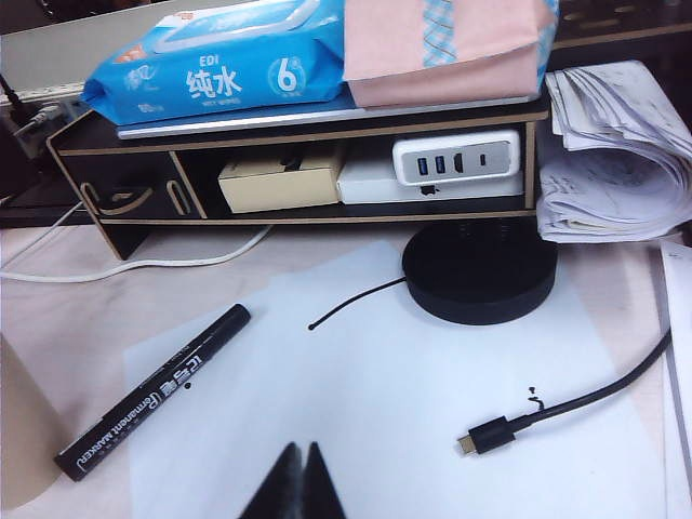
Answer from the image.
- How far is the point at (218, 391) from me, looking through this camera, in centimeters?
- ~30.5 cm.
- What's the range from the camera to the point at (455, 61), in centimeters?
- ~25.9 cm.
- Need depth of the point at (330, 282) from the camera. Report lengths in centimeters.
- ~36.7 cm.
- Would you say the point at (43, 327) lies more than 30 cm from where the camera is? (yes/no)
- Yes.
